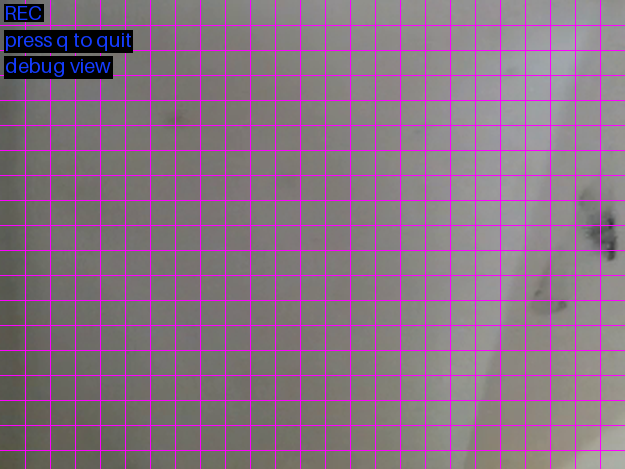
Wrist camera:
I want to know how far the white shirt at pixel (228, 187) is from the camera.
3.7 inches.
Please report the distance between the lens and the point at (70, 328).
3.3 inches.
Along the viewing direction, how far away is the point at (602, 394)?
5.2 inches.
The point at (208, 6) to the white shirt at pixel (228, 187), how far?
0.9 inches.
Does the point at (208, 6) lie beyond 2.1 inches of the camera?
Yes.
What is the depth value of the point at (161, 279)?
3.5 inches.
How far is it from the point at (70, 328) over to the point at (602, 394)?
3.8 inches.
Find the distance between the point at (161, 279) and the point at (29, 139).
0.9 inches.
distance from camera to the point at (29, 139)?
3.2 inches.
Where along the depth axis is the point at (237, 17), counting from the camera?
3.7 inches.
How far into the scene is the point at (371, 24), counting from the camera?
4.1 inches.
